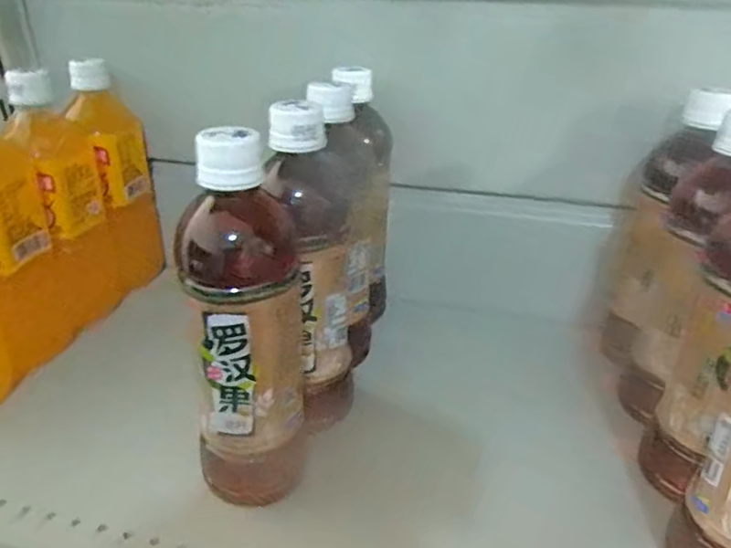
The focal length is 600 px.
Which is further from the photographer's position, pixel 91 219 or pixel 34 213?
pixel 91 219

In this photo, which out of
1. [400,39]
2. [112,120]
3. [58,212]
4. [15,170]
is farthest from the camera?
[400,39]

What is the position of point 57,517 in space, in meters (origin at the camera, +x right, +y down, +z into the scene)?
(-0.178, 0.140, 0.346)

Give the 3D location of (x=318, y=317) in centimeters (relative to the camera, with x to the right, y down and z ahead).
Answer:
(-2.9, 2.7, 37.4)

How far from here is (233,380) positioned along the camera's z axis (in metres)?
0.316

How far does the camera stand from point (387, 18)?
0.613 m

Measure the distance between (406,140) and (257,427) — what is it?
1.388 ft

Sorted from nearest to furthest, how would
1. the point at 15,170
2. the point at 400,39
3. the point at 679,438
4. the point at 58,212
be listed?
the point at 679,438 → the point at 15,170 → the point at 58,212 → the point at 400,39

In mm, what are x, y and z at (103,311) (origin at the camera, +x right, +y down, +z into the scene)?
(-235, 34, 540)

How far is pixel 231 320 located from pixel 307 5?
0.395 m

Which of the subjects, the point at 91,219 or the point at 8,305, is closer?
the point at 8,305

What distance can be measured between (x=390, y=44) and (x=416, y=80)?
1.85 inches

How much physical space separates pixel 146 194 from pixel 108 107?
83mm

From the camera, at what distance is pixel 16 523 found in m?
0.345

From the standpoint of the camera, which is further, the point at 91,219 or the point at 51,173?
the point at 91,219

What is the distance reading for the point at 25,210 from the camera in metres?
0.435

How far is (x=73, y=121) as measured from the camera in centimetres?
49.1

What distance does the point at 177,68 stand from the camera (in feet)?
1.826

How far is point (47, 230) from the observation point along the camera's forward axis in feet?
1.513

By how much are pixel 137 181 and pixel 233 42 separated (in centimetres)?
15.8

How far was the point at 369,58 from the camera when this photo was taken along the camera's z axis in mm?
627

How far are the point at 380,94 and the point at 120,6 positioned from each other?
0.264m

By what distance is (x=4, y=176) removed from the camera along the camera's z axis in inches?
16.43
